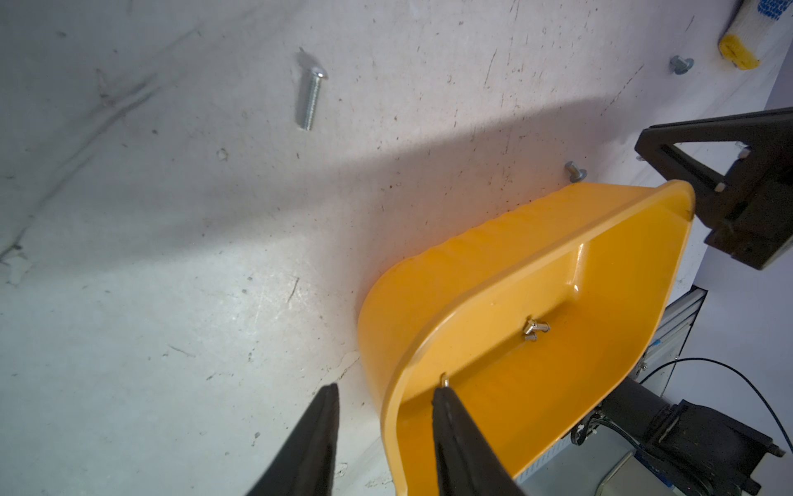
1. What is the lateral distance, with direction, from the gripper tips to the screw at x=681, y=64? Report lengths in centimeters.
24.3 centimeters to the right.
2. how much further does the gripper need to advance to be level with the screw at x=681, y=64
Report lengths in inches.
8.2 inches.
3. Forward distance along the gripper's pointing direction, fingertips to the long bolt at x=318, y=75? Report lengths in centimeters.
6.8 centimeters.
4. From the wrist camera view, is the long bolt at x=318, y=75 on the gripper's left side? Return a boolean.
True
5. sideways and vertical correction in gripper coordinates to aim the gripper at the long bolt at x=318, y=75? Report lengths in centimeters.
2.9 centimeters to the left / 9.4 centimeters up.
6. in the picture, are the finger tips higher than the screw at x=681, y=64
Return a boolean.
False.
